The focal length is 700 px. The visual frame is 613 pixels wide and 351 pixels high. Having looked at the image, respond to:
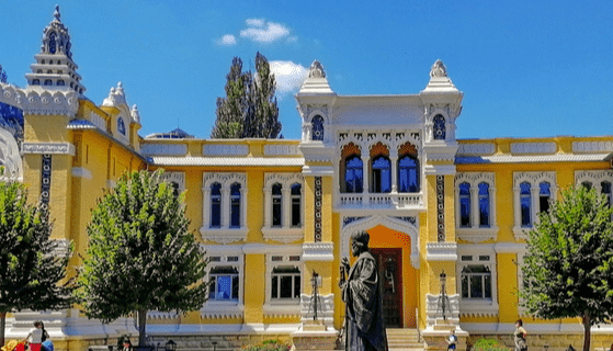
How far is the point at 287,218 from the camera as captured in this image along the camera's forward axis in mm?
37290

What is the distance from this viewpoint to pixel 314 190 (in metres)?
35.6

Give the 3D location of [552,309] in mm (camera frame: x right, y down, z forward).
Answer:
(8609, 4702, 23639)

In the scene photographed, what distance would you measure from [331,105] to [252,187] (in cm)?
610

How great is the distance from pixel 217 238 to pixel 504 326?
1559 cm

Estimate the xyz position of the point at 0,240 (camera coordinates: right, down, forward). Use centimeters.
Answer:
(-1061, 232, 2546)

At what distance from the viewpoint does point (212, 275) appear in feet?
121

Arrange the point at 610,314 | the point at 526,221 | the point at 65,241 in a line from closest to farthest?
the point at 610,314
the point at 65,241
the point at 526,221

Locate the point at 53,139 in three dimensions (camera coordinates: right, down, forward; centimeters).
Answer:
(-1087, -149, 3162)

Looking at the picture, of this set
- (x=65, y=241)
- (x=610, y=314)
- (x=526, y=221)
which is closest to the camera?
(x=610, y=314)

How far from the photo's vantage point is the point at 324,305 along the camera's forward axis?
34024 mm

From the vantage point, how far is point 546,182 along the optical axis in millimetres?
36235

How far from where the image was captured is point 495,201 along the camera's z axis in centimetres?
3635

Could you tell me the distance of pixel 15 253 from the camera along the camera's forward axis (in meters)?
25.7

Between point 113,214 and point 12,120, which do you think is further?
point 12,120

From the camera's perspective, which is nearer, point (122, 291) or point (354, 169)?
point (122, 291)

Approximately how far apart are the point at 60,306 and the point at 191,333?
9.90 meters

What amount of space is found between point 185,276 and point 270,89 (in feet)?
98.7

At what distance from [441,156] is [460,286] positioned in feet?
22.4

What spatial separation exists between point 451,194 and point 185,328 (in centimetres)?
1501

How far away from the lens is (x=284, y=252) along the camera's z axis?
36.8m

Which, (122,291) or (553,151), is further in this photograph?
(553,151)

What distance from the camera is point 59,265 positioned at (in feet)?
86.2
